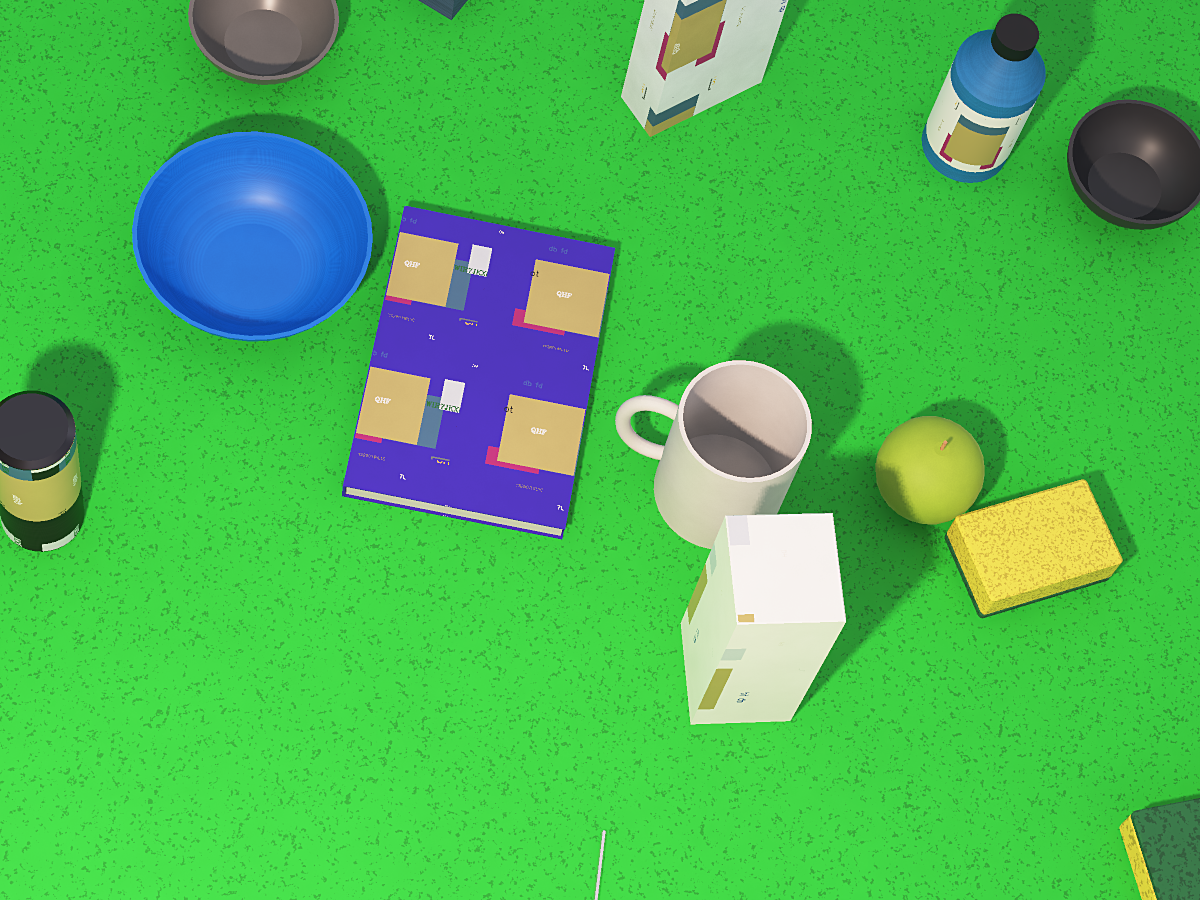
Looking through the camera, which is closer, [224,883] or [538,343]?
[224,883]

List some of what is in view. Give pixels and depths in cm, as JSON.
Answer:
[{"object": "bottle", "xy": [985, 101], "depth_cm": 187.5}, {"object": "book", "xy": [480, 373], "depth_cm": 183.4}]

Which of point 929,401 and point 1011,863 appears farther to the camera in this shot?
point 929,401

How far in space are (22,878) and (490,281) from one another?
50.6 centimetres

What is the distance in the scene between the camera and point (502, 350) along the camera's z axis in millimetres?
1843

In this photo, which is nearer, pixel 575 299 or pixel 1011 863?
pixel 1011 863

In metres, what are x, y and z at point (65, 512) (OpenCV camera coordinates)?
(-0.334, 0.039, 1.716)

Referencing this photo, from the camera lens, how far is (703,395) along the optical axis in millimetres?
1785

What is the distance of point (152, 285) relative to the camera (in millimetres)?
1795

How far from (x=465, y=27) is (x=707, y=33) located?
204 millimetres

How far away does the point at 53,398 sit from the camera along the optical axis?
1.660 metres

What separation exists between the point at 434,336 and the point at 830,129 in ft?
1.124

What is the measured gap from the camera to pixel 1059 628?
1826mm

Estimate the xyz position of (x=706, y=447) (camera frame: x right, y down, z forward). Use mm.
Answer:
(72, -2, 1846)

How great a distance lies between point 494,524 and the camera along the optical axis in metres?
1.806

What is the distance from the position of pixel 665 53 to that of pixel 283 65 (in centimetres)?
27.6

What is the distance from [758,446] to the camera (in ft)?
6.048

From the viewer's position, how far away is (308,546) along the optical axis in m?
1.784
